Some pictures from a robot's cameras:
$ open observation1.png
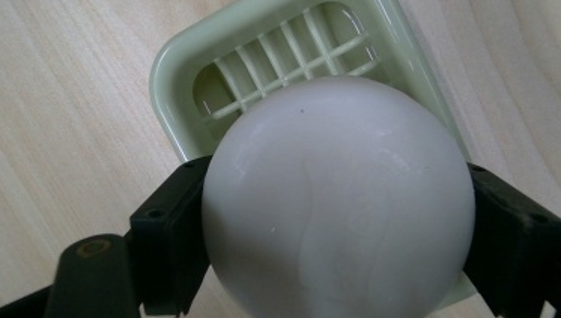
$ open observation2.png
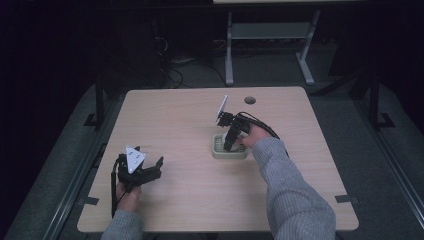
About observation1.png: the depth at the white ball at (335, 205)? The camera is 68 mm from the white ball at (335, 205).
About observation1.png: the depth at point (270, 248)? It's about 71 mm away.
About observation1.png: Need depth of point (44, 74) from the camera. Roughly 144 mm.
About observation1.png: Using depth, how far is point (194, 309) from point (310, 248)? About 112 mm.
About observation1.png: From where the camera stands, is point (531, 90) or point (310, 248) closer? Point (310, 248), I think.
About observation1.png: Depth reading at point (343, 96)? 69 mm, roughly.
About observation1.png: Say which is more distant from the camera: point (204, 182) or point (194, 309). Probably point (194, 309).
